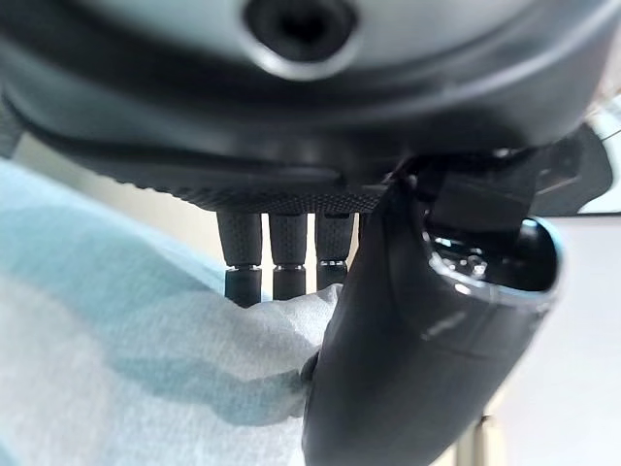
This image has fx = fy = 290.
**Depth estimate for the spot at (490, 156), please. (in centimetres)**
I'd estimate 6.1 cm.

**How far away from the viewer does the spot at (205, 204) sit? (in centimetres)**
Approximately 8.4 cm.

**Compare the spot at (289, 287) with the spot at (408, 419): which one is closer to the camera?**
The spot at (408, 419) is closest.

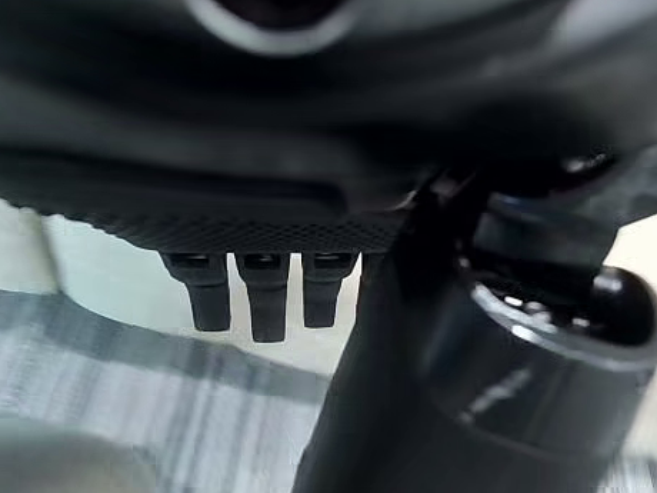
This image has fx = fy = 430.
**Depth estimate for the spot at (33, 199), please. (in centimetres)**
I'd estimate 6.2 cm.

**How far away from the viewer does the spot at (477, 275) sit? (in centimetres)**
Approximately 6.2 cm.

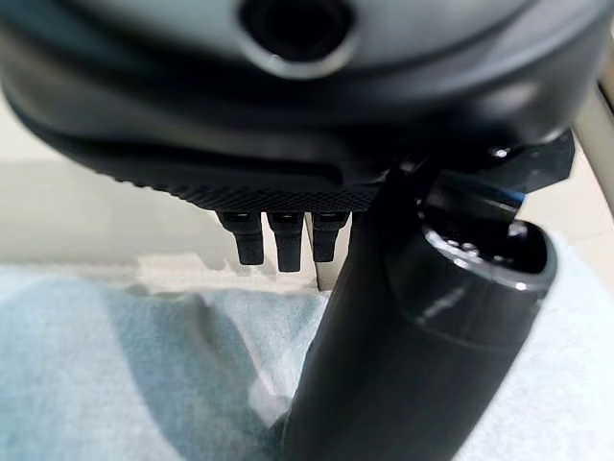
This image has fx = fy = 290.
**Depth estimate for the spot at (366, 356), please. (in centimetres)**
I'd estimate 7.2 cm.

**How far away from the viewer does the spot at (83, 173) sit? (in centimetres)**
Approximately 16.3 cm.

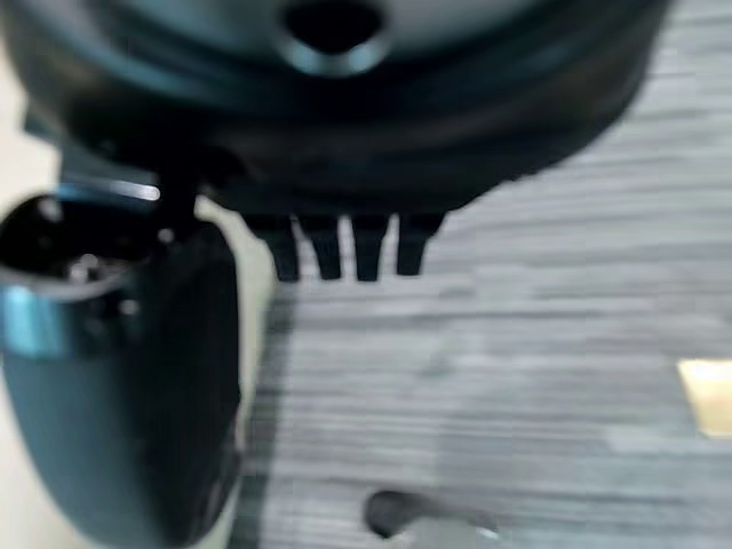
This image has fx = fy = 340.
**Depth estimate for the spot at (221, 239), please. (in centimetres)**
I'd estimate 8.8 cm.

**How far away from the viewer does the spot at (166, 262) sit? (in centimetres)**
Approximately 7.1 cm.

